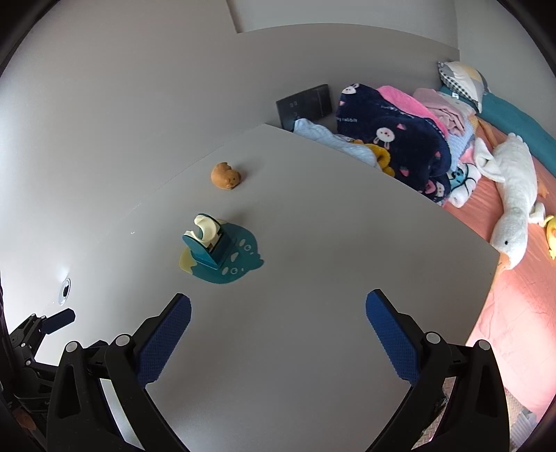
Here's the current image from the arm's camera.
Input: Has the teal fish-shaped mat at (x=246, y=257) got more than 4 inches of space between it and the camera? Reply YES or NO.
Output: YES.
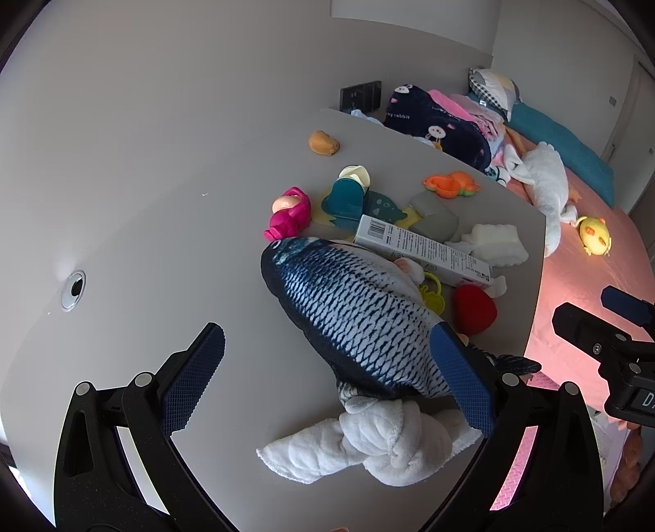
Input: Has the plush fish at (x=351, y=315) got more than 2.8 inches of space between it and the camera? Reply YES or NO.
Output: YES.
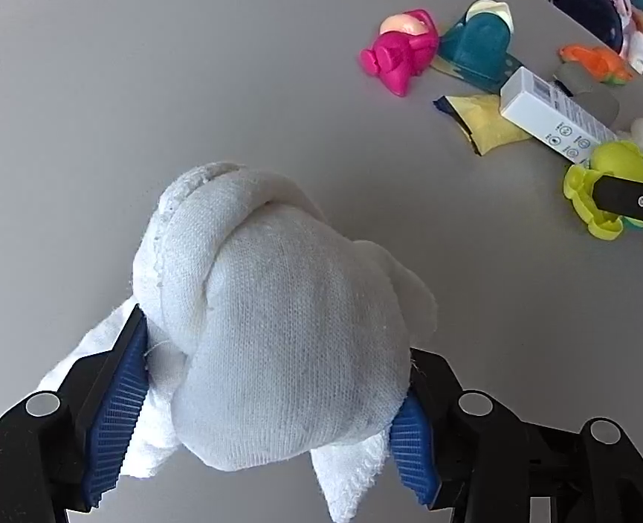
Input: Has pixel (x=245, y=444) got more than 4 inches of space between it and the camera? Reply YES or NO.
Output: NO.
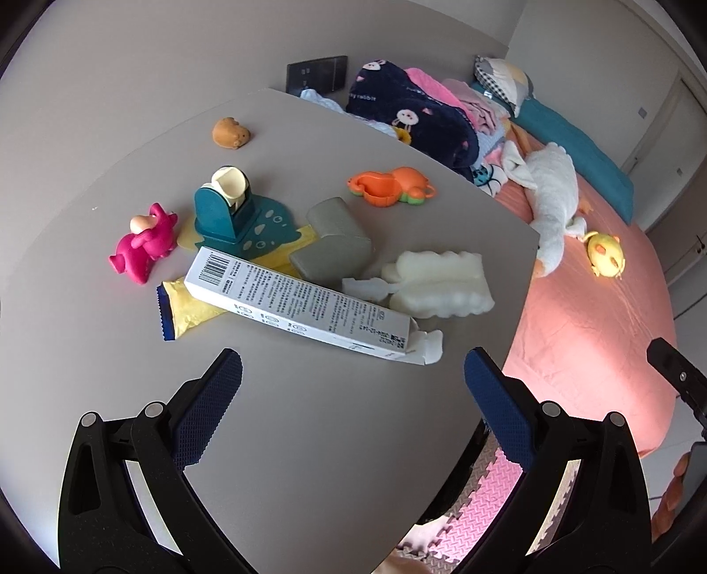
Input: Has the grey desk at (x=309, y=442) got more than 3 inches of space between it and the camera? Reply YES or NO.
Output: YES.
